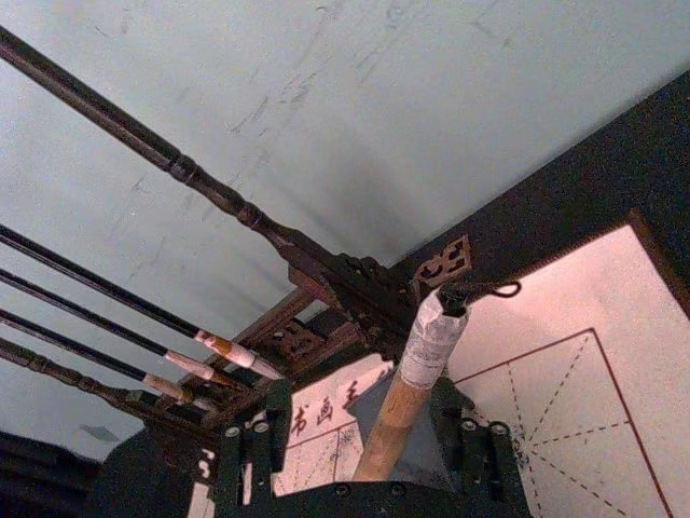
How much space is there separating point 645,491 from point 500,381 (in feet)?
0.279

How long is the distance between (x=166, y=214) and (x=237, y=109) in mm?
134

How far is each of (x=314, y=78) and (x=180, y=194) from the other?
0.162 m

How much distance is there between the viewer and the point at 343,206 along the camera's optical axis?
0.366 m

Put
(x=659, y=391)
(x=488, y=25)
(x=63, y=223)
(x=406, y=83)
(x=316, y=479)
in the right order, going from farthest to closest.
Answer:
1. (x=63, y=223)
2. (x=316, y=479)
3. (x=406, y=83)
4. (x=488, y=25)
5. (x=659, y=391)

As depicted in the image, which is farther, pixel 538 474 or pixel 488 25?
pixel 488 25

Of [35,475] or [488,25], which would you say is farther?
[35,475]

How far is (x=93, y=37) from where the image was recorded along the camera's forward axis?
0.279 metres

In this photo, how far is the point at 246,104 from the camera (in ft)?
1.003

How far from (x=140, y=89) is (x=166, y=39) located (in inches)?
1.77

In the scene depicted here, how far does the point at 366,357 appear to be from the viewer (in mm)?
355

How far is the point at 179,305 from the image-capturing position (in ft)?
1.598

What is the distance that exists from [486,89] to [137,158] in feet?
0.900

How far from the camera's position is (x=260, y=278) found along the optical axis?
0.442 metres

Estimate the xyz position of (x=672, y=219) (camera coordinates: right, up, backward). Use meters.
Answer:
(0.173, 0.021, -0.220)

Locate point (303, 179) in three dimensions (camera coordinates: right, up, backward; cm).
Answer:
(-3.2, 6.6, -35.0)

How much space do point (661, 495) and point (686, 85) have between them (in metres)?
0.235

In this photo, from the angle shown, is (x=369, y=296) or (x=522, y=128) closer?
(x=369, y=296)

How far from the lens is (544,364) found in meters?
0.231

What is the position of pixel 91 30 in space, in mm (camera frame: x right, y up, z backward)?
(-165, 150, -276)

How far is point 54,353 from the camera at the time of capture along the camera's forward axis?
585 mm

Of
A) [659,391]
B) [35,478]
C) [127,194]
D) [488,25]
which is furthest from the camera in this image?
[35,478]

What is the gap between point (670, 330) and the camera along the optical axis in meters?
0.192
